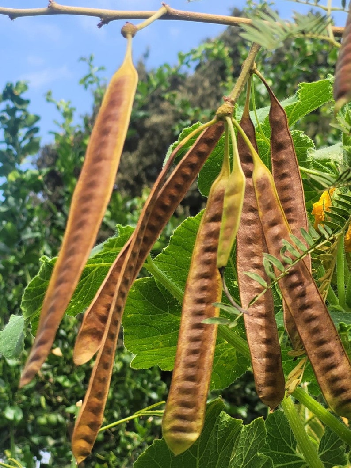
What would a ruler say the brown seed pod at (x=85, y=207) is, lengthwise?
Approx. 137 millimetres.

The yellow flower at (x=322, y=206) and the brown seed pod at (x=85, y=207): which of them is farther from the lens?
The yellow flower.

